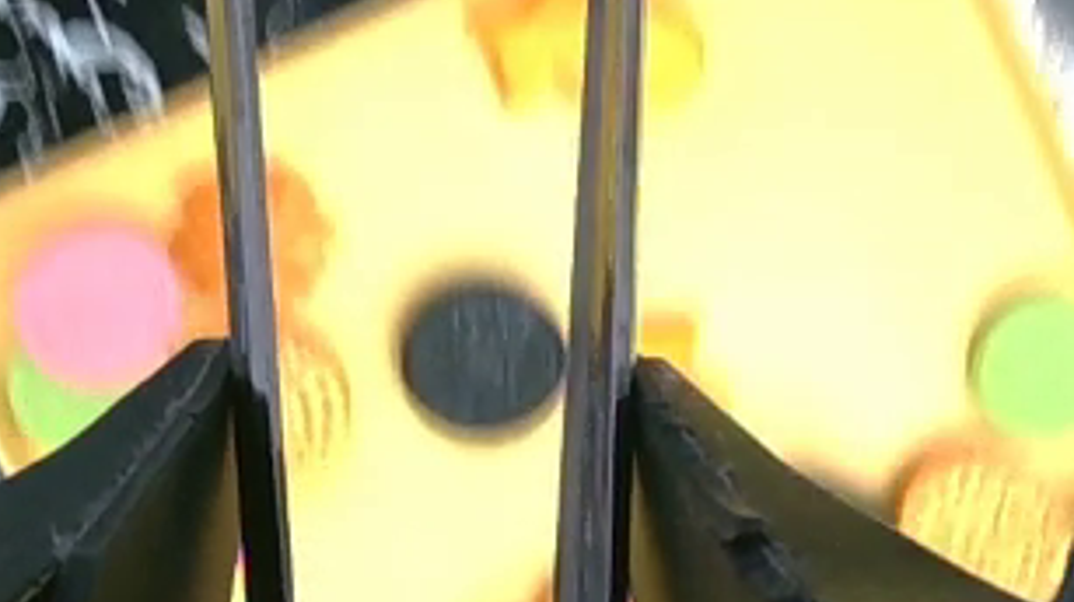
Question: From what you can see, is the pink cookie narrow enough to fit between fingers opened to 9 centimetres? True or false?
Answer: true

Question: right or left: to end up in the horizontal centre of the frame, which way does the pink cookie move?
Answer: right

